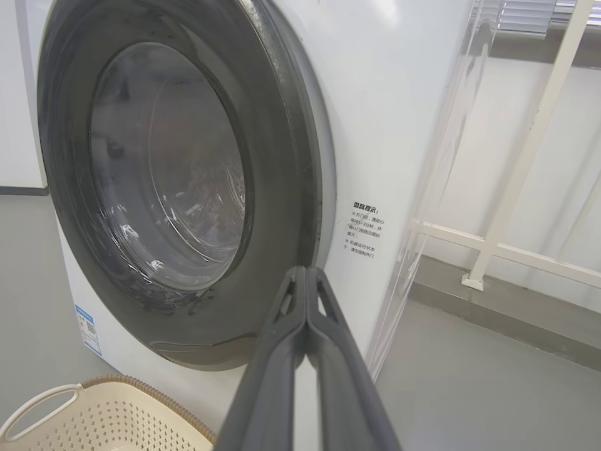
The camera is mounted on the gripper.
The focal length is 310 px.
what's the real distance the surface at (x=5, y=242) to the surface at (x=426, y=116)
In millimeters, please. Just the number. 1339
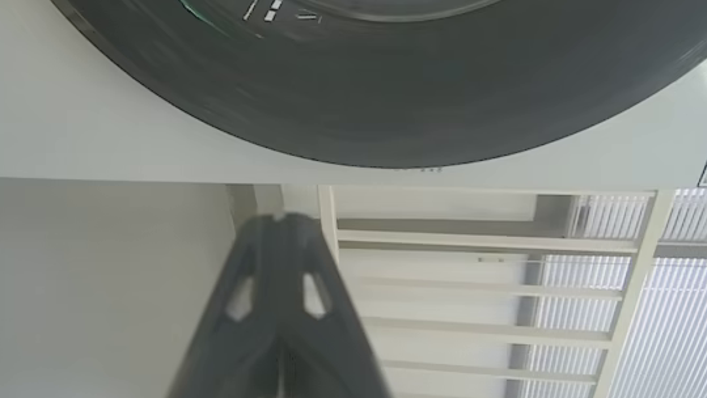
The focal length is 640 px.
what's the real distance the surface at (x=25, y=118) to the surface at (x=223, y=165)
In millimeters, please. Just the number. 162
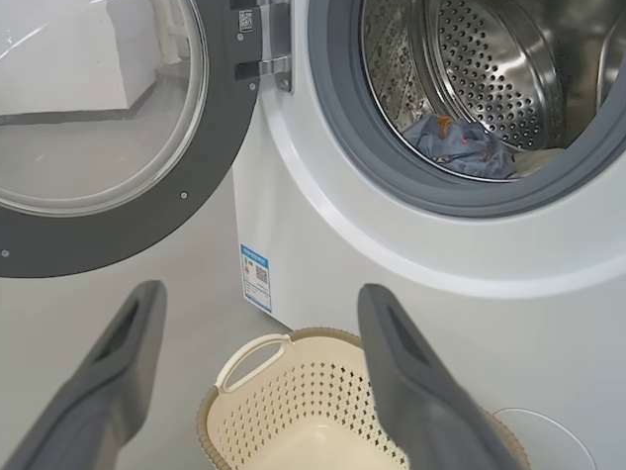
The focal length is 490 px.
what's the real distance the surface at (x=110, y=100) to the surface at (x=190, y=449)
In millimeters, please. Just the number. 431
